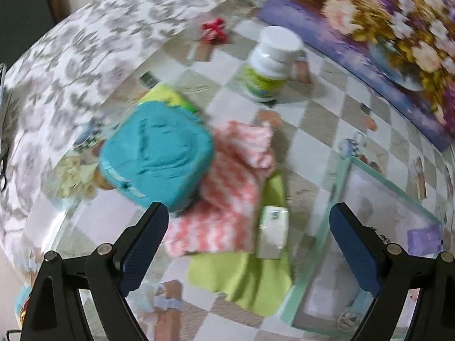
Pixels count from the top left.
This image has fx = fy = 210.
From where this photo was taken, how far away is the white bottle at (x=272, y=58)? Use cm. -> 23.3 centimetres
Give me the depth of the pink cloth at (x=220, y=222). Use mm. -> 179 millimetres
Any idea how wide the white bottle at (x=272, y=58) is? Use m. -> 0.055 metres
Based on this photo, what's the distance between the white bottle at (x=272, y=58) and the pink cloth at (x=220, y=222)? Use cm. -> 18.6 centimetres
